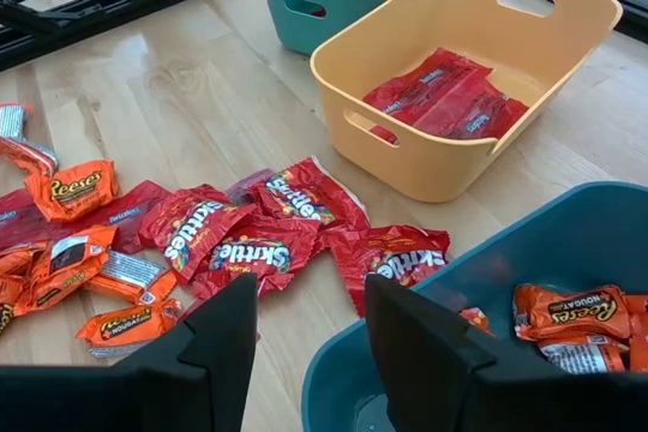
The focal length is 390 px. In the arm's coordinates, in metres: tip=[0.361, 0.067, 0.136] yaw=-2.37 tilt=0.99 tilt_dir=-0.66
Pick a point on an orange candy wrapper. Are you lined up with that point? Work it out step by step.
Orange candy wrapper: at (67, 193)
Where the gripper would land if lowered vertically: (333, 355)
Gap right in the image ≈ -0.211 m
Gap up in the image ≈ 0.155 m
Image right, in the arm's axes = (cos(yaw), sin(yaw)) = (cos(-2.37), sin(-2.37)) = (-0.717, -0.697)
Image up, in the arm's axes = (-sin(yaw), cos(yaw)) = (0.697, -0.717)
Move = gap right * image right + gap up * image up = -0.211 * (-0.717, -0.697) + 0.155 * (0.697, -0.717) = (0.259, 0.036) m
Goal = tip + move = (0.361, 0.067) + (0.259, 0.036) = (0.620, 0.103) m
Distance to move = sqrt(0.259^2 + 0.036^2) = 0.261 m
Lined up (within 0.02 m)? 0.261 >= 0.02, so no
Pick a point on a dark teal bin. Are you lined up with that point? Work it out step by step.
Dark teal bin: at (582, 245)
Where the gripper would land if lowered vertically: (333, 355)
Gap right in the image ≈ 0.140 m
Gap up in the image ≈ 0.066 m
Image right, in the arm's axes = (cos(yaw), sin(yaw)) = (cos(-2.37), sin(-2.37)) = (-0.717, -0.697)
Image up, in the arm's axes = (-sin(yaw), cos(yaw)) = (0.697, -0.717)
Move = gap right * image right + gap up * image up = 0.140 * (-0.717, -0.697) + 0.066 * (0.697, -0.717) = (-0.054, -0.145) m
Goal = tip + move = (0.361, 0.067) + (-0.054, -0.145) = (0.307, -0.078) m
Distance to move = sqrt((-0.054)^2 + (-0.145)^2) = 0.155 m
Lined up (within 0.02 m)? 0.155 >= 0.02, so no
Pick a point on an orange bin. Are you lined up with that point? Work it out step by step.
Orange bin: at (534, 47)
Where the gripper would land if lowered vertically: (333, 355)
Gap right in the image ≈ 0.187 m
Gap up in the image ≈ 0.264 m
Image right, in the arm's axes = (cos(yaw), sin(yaw)) = (cos(-2.37), sin(-2.37)) = (-0.717, -0.697)
Image up, in the arm's axes = (-sin(yaw), cos(yaw)) = (0.697, -0.717)
Move = gap right * image right + gap up * image up = 0.187 * (-0.717, -0.697) + 0.264 * (0.697, -0.717) = (0.050, -0.320) m
Goal = tip + move = (0.361, 0.067) + (0.050, -0.320) = (0.411, -0.253) m
Distance to move = sqrt(0.050^2 + (-0.320)^2) = 0.324 m
Lined up (within 0.02 m)? 0.324 >= 0.02, so no
